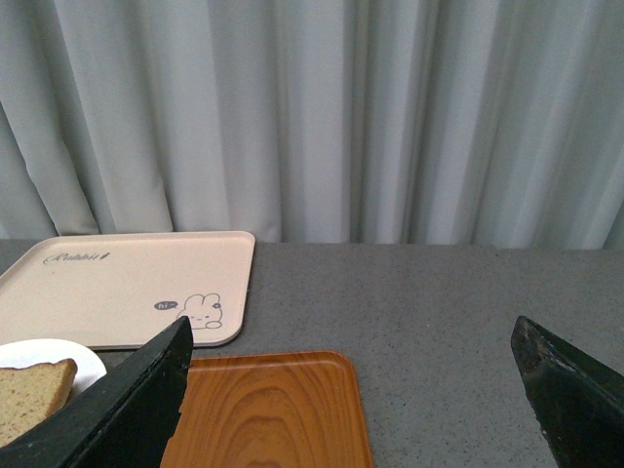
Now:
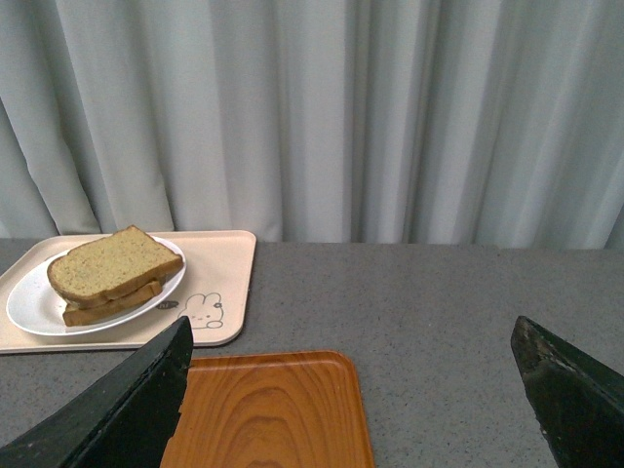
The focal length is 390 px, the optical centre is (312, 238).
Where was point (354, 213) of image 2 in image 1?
[353, 213]
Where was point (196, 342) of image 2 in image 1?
[195, 342]
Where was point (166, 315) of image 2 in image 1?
[165, 315]
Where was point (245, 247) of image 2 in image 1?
[244, 247]
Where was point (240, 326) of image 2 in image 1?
[239, 326]
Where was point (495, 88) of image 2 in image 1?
[493, 88]
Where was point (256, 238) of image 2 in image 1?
[255, 238]
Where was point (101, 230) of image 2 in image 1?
[100, 231]
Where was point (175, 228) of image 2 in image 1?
[175, 229]
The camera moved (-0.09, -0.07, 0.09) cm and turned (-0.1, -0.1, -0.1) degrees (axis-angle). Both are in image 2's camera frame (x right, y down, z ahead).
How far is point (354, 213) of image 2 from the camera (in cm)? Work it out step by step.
Match in image 1: (353, 213)
Lens distortion: small
Corrected for the turn = (353, 213) rotated by (0.1, 0.1, 0.1) degrees = (354, 212)
Shift in y = 212 - 213 = -1 px, too small to triangulate
Depth ~ 68.8 cm
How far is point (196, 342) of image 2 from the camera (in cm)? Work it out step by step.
Match in image 1: (195, 342)
Lens distortion: small
Corrected for the turn = (195, 342) rotated by (0.1, 0.1, 0.1) degrees = (196, 341)
Shift in y = 341 - 342 = -1 px, too small to triangulate
Depth ~ 47.4 cm
